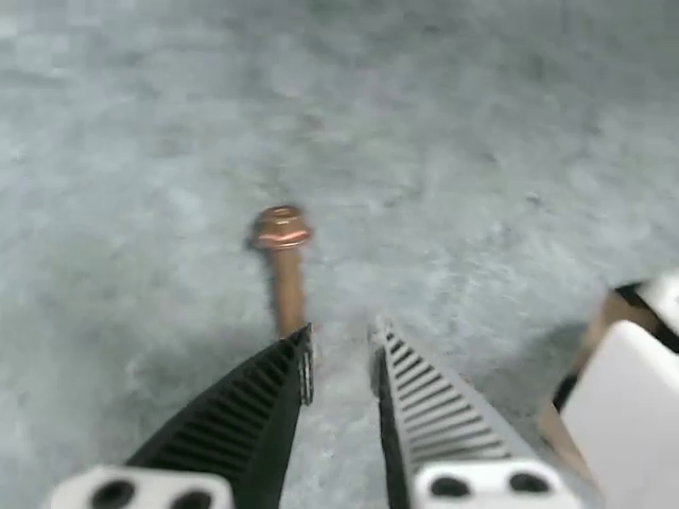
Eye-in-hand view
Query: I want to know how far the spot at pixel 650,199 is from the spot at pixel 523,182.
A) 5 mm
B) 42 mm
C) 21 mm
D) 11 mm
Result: B) 42 mm
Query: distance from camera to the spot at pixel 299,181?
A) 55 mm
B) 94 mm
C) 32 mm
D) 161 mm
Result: D) 161 mm
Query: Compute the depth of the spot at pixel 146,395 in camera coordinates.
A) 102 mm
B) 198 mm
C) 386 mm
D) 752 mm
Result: B) 198 mm
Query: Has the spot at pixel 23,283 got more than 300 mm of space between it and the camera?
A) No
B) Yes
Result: A) No
